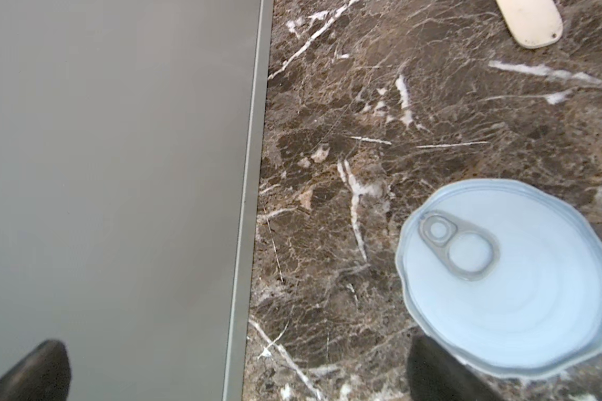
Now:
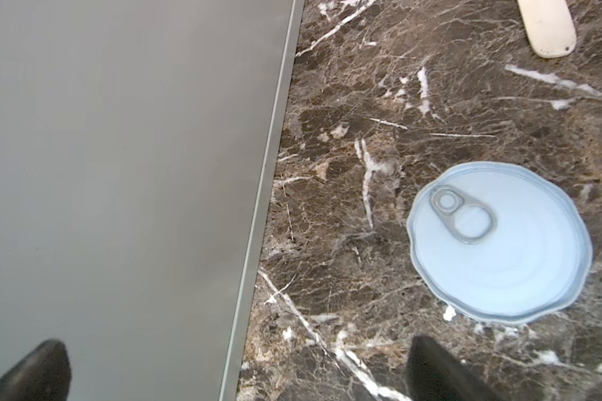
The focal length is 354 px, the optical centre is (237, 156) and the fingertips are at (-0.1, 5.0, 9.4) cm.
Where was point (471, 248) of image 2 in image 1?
[472, 285]
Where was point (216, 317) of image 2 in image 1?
[205, 370]
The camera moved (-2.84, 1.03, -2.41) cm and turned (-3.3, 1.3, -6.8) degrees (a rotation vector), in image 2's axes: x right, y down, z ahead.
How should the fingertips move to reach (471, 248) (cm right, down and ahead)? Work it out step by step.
Same point in image 1: (472, 285)
Lens distortion: small
With the camera's turn undone = (472, 285) rotated by (3.3, -1.3, 6.8) degrees = (441, 286)
Disparity in y = 286 - 248 = 38 px
Pixels from centre = 286 - 156 = 130 px
Depth = (focal length * move down - pixels from centre * move ahead) / disparity = (354 * 1.03 - 130 * (-2.41)) / 38 = (364.62 - (-313.3)) / 38 = 677.92 / 38 = 17.8 cm
Right of the camera ≈ 11.8 cm
Down from the camera ≈ 4.3 cm
Offset = (right, down, depth) - fingertips = (11.8, 4.3, 17.8) - (-0.1, 5.0, 9.4) = (11.9, -0.7, 8.4) cm
Between the fingers? no
